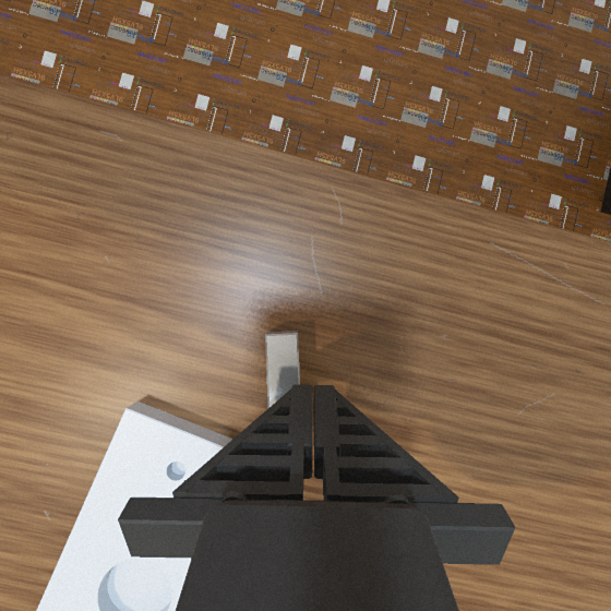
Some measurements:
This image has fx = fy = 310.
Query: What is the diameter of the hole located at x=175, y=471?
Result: 0.009 m
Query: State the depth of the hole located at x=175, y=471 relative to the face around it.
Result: 0.005 m
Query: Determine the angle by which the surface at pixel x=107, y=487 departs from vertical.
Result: 90°
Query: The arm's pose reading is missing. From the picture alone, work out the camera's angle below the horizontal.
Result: 87°
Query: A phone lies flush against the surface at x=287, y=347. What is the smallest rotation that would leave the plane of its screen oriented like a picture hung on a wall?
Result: 90°
